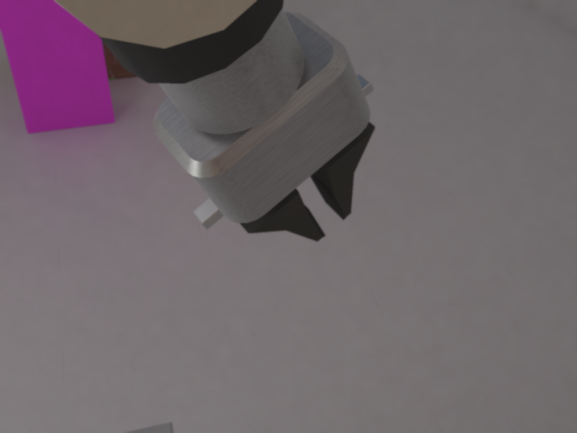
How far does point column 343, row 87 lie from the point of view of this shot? 28.9 cm
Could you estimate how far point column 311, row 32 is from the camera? 29.5 cm
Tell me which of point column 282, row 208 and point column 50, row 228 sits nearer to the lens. point column 282, row 208
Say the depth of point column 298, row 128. 28.8 cm
